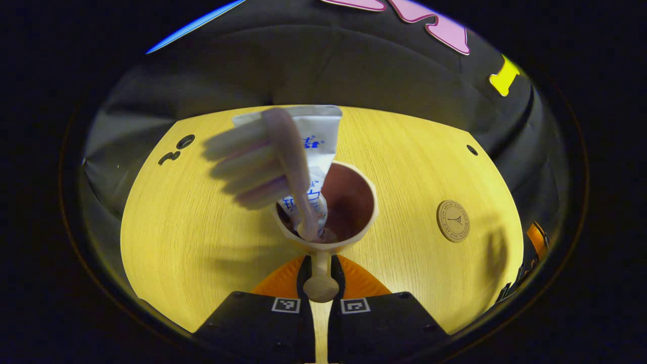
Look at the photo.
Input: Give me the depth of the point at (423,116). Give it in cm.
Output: 38.6 cm.
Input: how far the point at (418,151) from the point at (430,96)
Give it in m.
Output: 0.217 m.
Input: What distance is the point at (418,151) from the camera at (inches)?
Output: 11.8 in.
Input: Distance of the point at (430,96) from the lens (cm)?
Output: 30.7 cm.
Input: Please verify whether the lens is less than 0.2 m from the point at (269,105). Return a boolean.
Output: False
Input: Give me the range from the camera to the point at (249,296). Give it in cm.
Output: 6.1 cm.
